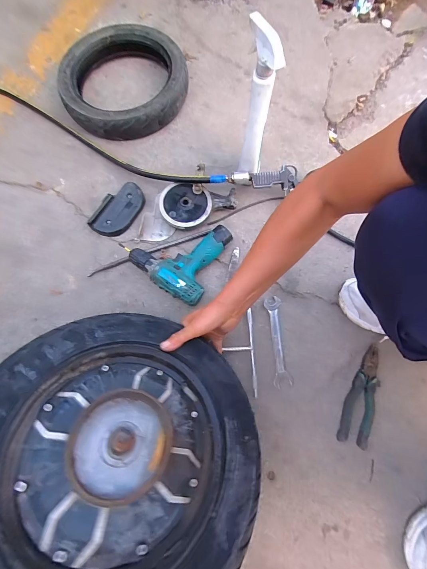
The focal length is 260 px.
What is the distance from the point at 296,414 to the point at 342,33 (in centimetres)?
118.0

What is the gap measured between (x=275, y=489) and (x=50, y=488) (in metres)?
0.39

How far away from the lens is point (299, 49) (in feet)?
2.63

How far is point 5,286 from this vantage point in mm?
610

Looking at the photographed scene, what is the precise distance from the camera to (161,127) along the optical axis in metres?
0.68

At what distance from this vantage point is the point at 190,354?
0.43m

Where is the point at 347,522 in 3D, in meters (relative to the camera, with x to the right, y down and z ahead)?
(0.241, 0.426, 0.468)

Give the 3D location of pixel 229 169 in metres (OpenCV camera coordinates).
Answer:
(0.042, -0.304, 0.690)

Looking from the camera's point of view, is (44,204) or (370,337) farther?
(44,204)

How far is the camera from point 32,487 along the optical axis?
0.942 feet

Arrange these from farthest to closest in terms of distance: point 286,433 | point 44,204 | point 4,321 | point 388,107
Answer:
point 388,107 → point 44,204 → point 4,321 → point 286,433

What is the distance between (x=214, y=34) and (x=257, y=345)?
0.92 m

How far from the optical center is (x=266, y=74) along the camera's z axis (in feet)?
1.41

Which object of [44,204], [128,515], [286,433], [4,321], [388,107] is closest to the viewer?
[128,515]

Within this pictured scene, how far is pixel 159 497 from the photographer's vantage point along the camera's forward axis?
0.31m

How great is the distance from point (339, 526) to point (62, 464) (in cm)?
48.7

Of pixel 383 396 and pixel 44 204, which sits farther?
pixel 44 204

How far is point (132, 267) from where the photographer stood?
61.6cm

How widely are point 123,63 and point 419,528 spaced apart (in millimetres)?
1239

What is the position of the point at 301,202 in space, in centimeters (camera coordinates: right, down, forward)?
(11.9, -11.1, 35.1)

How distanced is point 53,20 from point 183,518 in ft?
4.14

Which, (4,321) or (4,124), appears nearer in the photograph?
(4,321)

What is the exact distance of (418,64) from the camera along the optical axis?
809 millimetres
